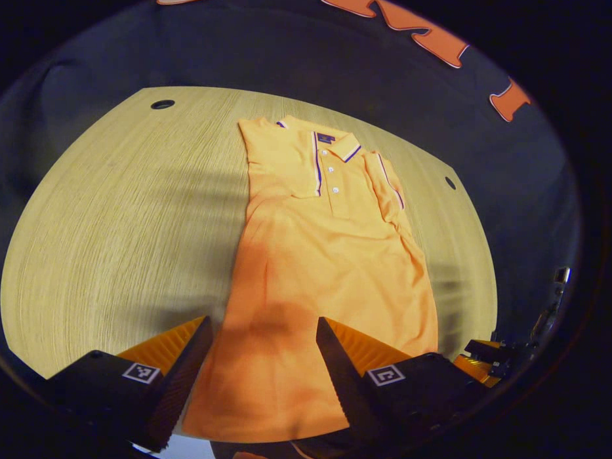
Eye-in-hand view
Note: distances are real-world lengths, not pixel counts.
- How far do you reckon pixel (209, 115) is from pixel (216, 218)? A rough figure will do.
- 11 inches
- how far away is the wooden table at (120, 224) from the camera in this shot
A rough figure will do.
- 7 inches
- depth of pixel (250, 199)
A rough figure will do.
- 10 inches
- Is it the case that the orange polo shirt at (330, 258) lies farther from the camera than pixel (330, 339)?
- yep
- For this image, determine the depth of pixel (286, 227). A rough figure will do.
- 10 inches
